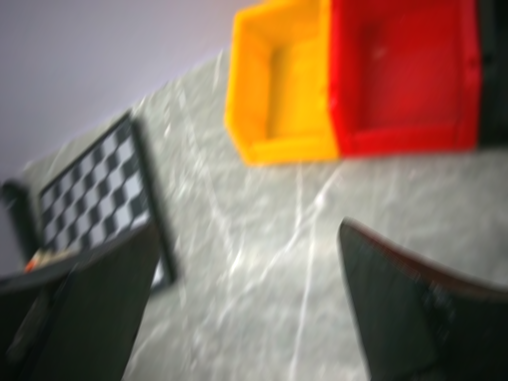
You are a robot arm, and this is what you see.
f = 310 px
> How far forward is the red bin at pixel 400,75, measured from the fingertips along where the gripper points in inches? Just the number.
9.2
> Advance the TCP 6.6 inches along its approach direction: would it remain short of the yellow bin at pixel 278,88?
yes
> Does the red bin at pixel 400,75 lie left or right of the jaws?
right
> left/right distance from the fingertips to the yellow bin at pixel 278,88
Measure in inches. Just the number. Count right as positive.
1.1
